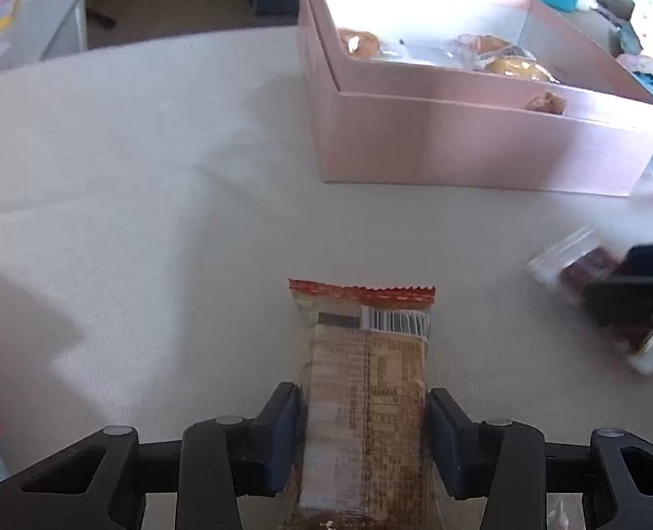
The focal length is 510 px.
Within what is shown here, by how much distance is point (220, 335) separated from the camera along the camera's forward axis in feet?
0.60

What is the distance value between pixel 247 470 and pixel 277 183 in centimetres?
17.4

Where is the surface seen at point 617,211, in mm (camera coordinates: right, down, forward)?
(174, -33, 271)

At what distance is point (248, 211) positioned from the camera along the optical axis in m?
0.23

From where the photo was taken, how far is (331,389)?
0.14 metres

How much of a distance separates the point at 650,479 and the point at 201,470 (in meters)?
0.08

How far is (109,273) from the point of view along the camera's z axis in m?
0.20

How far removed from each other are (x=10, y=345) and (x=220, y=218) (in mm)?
107

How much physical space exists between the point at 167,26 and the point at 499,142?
1.81 metres

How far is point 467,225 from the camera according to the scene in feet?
0.80

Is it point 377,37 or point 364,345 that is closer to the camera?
point 364,345

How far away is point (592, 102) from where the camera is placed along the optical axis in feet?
0.76

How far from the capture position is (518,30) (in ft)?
1.27

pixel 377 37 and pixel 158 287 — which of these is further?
pixel 377 37

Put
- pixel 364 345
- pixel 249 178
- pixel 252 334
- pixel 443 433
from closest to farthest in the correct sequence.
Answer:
pixel 443 433, pixel 364 345, pixel 252 334, pixel 249 178

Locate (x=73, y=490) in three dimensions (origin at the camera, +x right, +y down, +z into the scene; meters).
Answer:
(-0.046, 0.040, 0.077)

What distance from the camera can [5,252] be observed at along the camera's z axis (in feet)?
0.65

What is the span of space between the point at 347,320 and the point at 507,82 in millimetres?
146

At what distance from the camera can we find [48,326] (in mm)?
176

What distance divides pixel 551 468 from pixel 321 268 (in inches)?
5.49

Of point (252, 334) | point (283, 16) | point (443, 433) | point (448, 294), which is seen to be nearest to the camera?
point (443, 433)

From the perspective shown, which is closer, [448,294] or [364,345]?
[364,345]

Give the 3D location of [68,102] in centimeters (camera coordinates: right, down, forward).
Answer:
(-16.6, -10.4, 28.7)
